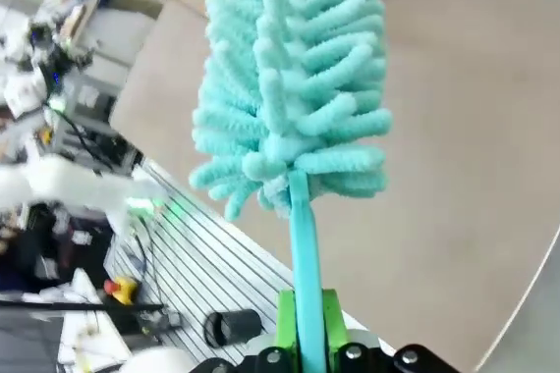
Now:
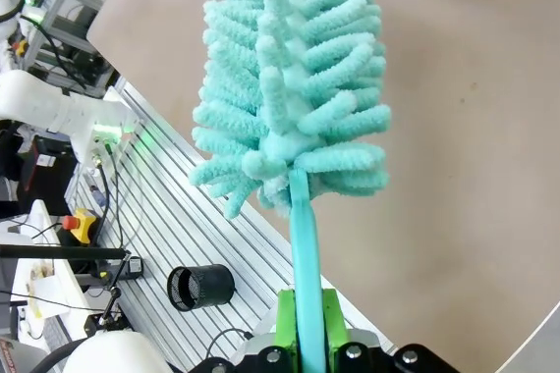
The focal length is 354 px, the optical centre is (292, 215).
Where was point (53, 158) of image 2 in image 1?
[90, 237]
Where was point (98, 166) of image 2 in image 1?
[134, 236]
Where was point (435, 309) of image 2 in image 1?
[420, 309]
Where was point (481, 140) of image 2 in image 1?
[436, 162]
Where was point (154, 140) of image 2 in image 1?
[183, 210]
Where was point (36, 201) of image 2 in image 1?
[78, 269]
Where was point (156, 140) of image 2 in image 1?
[184, 209]
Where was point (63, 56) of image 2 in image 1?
[87, 140]
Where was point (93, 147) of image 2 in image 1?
[128, 220]
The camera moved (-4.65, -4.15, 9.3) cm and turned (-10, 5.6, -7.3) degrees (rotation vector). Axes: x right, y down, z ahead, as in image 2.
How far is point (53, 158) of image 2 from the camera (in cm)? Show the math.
Match in image 1: (90, 237)
Lens distortion: too large to triangulate
Depth: about 184.2 cm
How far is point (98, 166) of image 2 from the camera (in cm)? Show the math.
Match in image 1: (134, 236)
Lens distortion: too large to triangulate
Depth: about 81.8 cm
